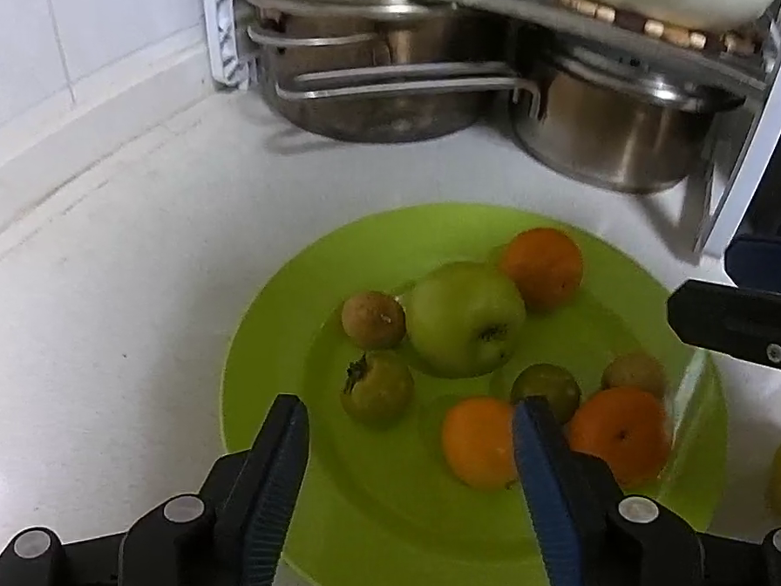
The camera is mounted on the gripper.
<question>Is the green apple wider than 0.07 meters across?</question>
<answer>nope</answer>
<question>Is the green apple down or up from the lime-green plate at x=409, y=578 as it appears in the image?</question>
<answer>up</answer>
